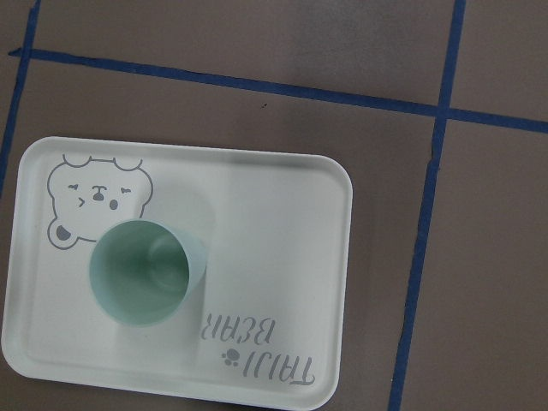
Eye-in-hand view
lens-to-spot at pixel x=425, y=255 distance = 347 millimetres
the tray at x=282, y=223 camera depth = 356 millimetres
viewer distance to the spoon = not visible
distance camera to the green cup = 356 millimetres
